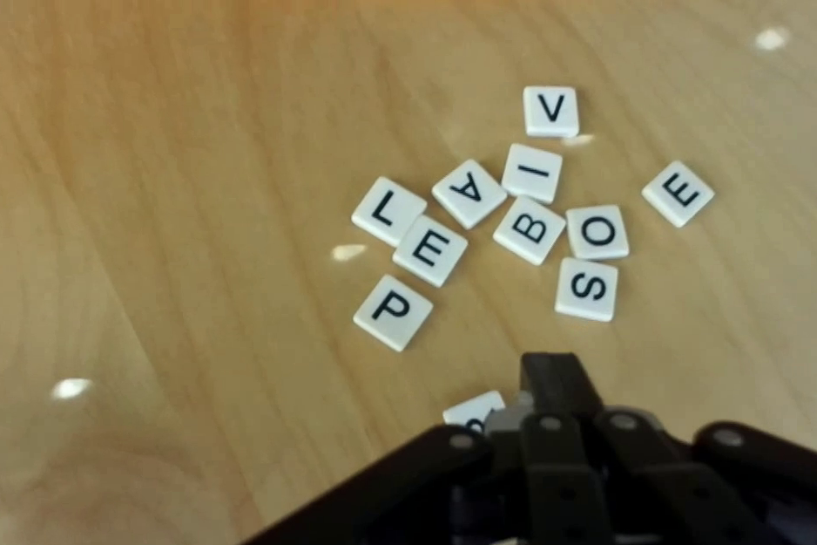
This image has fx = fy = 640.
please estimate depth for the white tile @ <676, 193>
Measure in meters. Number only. 0.223
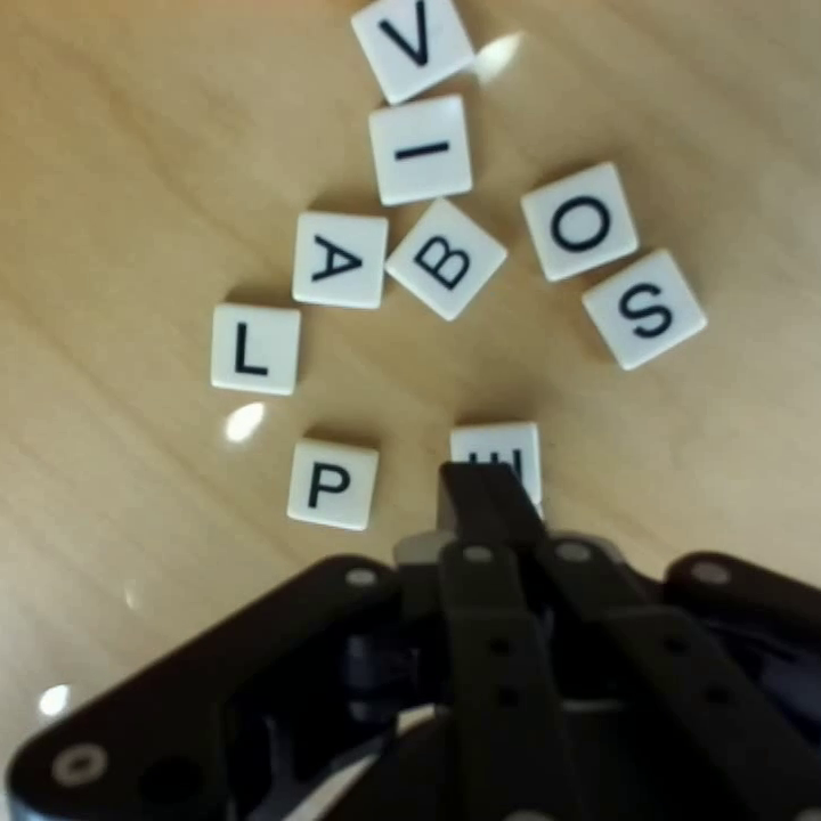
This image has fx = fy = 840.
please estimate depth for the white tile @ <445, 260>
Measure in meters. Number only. 0.173
